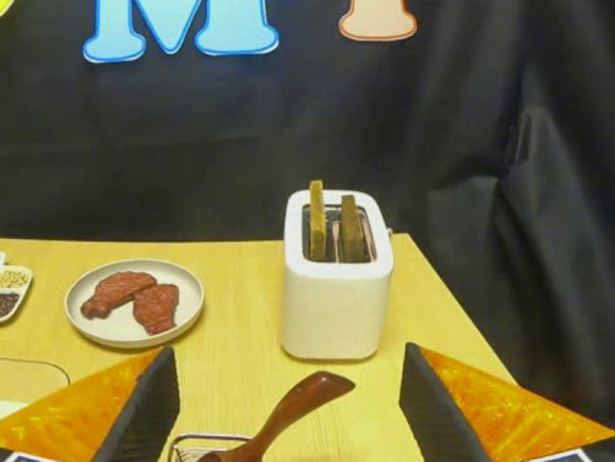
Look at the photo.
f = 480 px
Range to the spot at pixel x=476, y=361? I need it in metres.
0.554 metres
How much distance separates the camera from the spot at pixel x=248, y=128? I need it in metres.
0.917 metres
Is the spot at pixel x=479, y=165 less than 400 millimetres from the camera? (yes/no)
No
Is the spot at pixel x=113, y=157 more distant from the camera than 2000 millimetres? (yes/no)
No
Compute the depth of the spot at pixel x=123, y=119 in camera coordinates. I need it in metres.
0.824 metres
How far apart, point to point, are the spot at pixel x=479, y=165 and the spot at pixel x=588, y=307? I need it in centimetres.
46.5 centimetres
